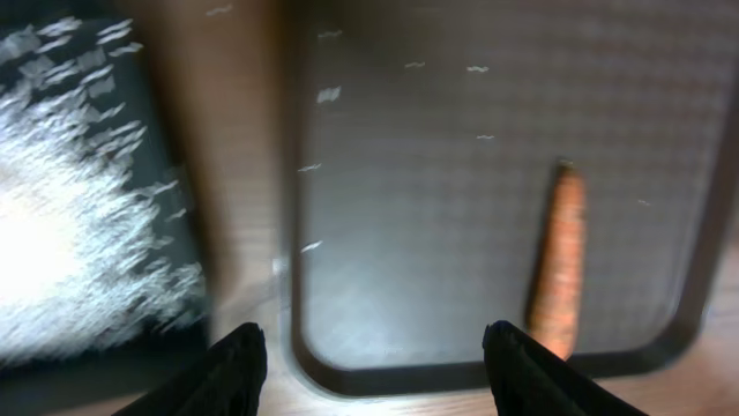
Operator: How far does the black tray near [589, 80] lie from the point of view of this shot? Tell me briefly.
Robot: 22.6 centimetres from the camera.
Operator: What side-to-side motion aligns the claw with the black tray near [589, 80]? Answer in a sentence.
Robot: That's 13.3 centimetres right.
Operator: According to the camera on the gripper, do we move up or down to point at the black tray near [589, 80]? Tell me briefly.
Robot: Up, in the camera frame.
